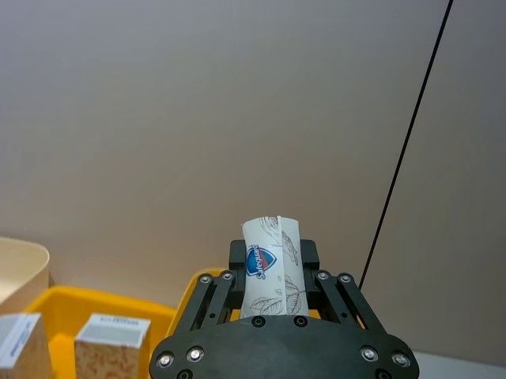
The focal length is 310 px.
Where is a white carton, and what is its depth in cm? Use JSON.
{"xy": [268, 272], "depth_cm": 15.0}
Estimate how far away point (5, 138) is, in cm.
41.0
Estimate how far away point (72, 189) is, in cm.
42.8
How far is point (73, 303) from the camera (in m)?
0.384
